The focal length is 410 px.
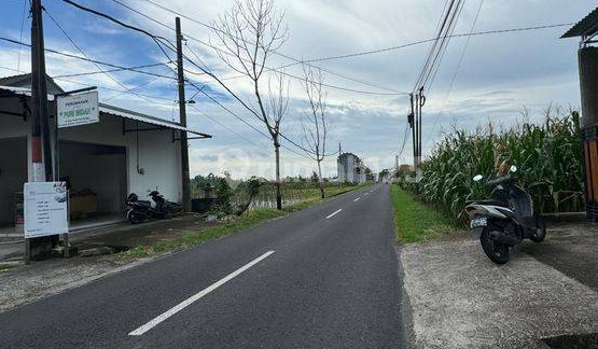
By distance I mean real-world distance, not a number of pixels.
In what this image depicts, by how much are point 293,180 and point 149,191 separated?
37.4m

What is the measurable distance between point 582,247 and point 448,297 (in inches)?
116

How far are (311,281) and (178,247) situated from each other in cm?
516

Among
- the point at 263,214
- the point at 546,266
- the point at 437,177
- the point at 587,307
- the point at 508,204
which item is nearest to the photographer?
the point at 587,307

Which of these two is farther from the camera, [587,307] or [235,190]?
[235,190]

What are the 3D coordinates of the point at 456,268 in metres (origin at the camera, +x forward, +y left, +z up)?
(6.17, -2.38, -1.43)

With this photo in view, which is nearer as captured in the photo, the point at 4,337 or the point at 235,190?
the point at 4,337

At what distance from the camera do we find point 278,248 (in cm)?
917

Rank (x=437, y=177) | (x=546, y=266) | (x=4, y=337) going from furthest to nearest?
(x=437, y=177) > (x=546, y=266) > (x=4, y=337)

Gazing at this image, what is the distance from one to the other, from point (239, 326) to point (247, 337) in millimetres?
317

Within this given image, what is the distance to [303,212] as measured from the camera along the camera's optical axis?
1930 centimetres

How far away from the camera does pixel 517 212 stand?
6.46 metres

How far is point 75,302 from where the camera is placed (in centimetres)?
580

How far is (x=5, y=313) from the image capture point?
5578 mm

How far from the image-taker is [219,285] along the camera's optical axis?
20.1 ft

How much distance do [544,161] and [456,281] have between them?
15.7 feet

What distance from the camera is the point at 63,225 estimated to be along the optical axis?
9647mm

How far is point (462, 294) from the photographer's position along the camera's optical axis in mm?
5012

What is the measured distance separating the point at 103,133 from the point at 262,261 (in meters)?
11.2

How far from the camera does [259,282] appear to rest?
619cm

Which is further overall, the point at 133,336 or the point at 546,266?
the point at 546,266

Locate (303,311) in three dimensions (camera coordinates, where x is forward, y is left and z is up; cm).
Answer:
(480, -6, -158)

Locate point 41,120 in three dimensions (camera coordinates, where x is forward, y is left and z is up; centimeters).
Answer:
(954, 572, 121)
